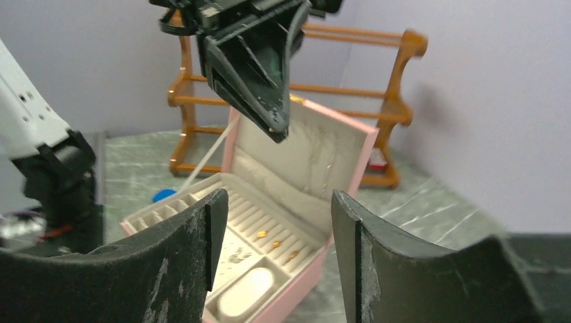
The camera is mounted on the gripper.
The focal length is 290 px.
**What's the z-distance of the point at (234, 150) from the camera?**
Approximately 49.8 cm.

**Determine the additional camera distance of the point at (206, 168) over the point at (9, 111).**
Approximately 25.5 cm.

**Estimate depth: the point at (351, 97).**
Approximately 71.1 cm.

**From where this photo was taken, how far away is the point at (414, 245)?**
Approximately 7.3 cm.

